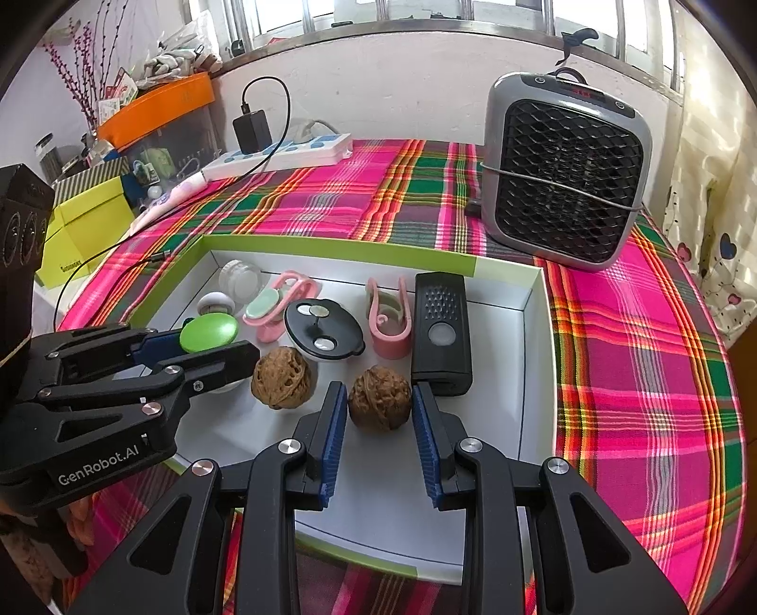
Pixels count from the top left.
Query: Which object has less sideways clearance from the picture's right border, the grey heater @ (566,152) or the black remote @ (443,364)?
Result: The grey heater
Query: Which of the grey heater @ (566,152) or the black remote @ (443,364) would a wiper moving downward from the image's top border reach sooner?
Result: The grey heater
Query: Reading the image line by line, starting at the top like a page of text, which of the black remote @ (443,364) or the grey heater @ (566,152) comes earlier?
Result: The grey heater
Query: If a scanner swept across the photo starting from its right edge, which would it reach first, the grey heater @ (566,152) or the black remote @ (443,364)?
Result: The grey heater
